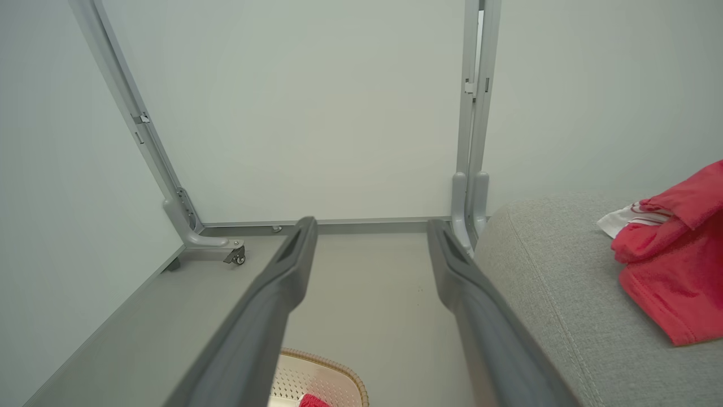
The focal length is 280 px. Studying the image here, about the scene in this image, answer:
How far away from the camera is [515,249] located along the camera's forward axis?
41.3 cm

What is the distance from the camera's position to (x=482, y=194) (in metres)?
0.847

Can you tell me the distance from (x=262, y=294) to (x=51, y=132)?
84.9 centimetres

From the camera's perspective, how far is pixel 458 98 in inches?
29.04

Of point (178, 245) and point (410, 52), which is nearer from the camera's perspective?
point (410, 52)

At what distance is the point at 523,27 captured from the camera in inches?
25.04

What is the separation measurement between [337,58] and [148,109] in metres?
0.629

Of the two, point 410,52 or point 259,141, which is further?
point 259,141

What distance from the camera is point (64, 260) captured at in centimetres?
59.8

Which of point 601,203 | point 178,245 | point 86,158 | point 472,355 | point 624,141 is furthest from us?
point 178,245

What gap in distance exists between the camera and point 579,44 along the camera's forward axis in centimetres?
63.4

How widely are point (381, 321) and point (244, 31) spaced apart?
2.720 ft

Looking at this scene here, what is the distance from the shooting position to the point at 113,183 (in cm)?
71.4

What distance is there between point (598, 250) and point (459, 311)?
0.375 meters

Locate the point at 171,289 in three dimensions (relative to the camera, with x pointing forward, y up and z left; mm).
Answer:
(889, -285, 616)

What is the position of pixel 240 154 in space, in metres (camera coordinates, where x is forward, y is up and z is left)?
(0.898, 0.158, 0.392)

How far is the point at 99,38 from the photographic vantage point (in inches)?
27.30

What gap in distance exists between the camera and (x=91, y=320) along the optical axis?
2.114 ft

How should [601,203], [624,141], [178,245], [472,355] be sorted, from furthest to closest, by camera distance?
1. [178,245]
2. [624,141]
3. [601,203]
4. [472,355]

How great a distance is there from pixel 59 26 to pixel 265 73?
46.9 centimetres

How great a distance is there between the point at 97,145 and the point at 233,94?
1.194 ft

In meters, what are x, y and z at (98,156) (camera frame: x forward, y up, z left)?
(0.677, 0.118, 0.666)

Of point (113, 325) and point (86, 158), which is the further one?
point (113, 325)
